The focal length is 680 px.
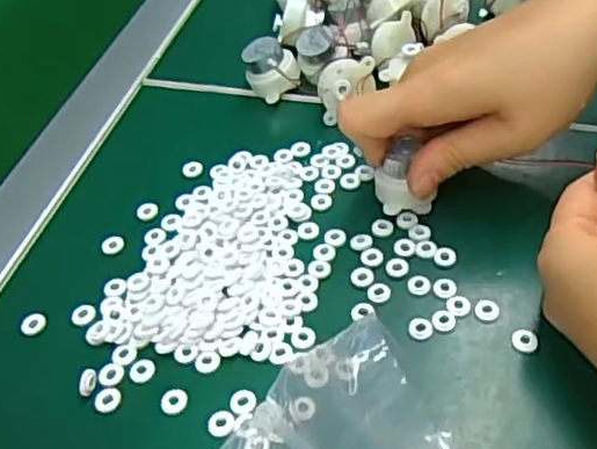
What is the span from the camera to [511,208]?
0.350 meters

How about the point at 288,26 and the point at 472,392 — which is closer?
the point at 472,392

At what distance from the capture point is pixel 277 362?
30.1cm

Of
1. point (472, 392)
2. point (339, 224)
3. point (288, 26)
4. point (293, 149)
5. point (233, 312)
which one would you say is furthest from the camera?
point (288, 26)

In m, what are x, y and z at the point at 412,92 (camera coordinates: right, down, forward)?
(0.051, -0.059, 0.301)

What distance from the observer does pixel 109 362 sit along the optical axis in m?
0.310

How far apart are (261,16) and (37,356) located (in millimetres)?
336

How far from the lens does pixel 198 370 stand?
303 mm

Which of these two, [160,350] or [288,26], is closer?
[160,350]

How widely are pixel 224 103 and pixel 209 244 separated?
0.402 feet

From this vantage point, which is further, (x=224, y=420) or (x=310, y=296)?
(x=310, y=296)

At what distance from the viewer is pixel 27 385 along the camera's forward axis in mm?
308

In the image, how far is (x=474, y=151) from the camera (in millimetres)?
309

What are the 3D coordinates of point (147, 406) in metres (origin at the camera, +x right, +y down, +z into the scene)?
(-0.063, 0.077, 0.295)

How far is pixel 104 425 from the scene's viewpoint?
0.293m

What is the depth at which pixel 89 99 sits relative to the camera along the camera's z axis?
424mm

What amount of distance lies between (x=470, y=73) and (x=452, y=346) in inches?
4.73

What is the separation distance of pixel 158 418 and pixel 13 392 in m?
0.067

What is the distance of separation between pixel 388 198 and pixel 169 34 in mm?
230

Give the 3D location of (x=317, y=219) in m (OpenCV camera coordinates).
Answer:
(0.010, -0.003, 0.351)

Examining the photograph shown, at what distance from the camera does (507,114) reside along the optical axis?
293mm

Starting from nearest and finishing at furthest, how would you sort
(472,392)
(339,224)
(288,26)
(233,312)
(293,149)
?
(472,392), (233,312), (339,224), (293,149), (288,26)

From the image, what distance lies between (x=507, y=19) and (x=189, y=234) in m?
0.184
